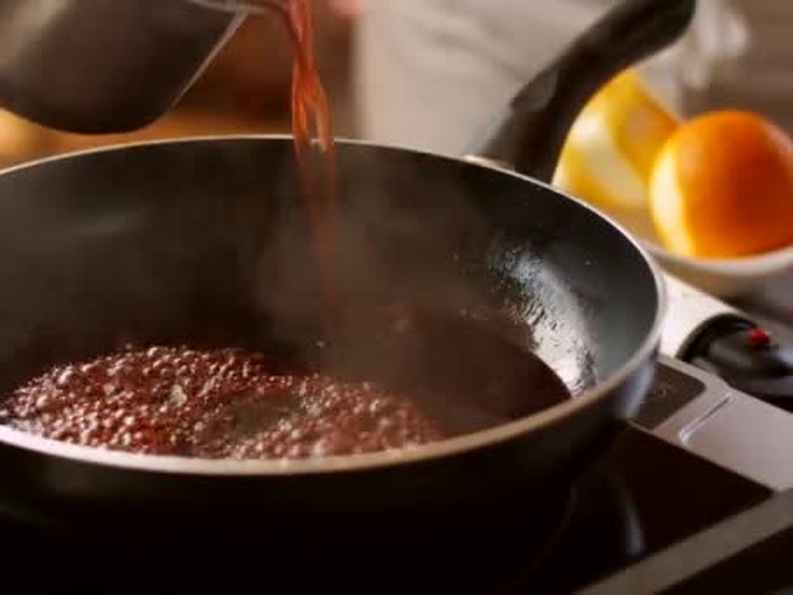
### Along the viewing direction, how far away is the frying pan rim @ <235, 468> in mm? Roughly is fine.
approx. 586 mm

### Which is nearer in depth, the lemon @ <616, 147> or the non-stick pan interior @ <247, 270>?
the non-stick pan interior

